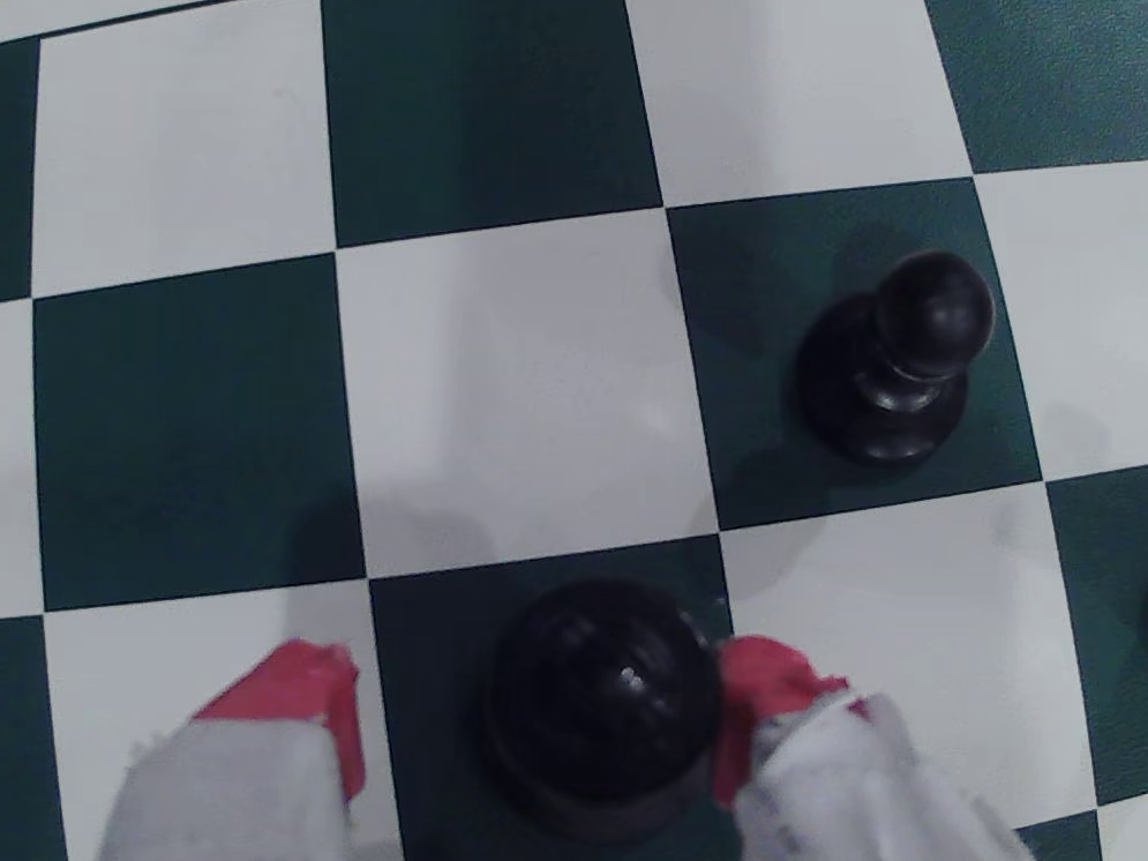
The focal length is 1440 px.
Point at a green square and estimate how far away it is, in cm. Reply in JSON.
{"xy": [484, 80], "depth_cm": 16.3}
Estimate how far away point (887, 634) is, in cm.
14.5
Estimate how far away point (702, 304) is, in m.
0.16
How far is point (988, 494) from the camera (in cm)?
15.0
